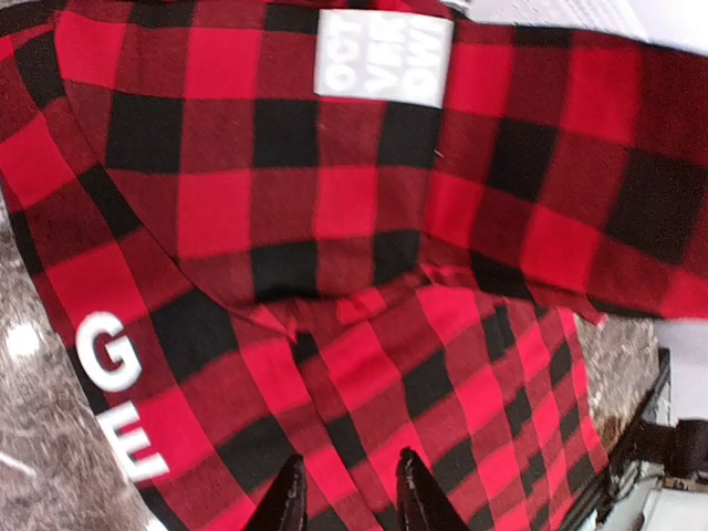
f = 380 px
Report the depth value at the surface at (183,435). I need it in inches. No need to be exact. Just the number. 6
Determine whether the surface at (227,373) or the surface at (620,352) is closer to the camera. surface at (227,373)
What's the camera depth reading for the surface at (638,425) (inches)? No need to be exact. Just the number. 16
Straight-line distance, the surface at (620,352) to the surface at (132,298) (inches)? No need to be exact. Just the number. 21
